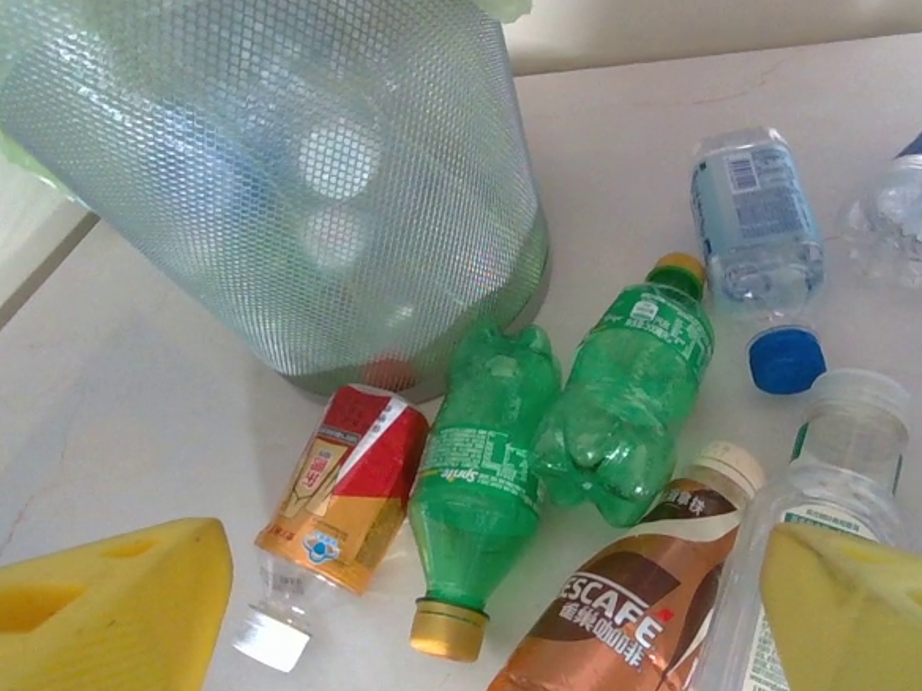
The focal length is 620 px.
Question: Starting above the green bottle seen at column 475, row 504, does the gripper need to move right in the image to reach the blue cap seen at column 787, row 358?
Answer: yes

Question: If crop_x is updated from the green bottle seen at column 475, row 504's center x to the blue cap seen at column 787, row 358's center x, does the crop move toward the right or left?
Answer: right

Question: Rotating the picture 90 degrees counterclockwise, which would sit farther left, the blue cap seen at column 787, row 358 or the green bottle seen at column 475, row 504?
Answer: the blue cap

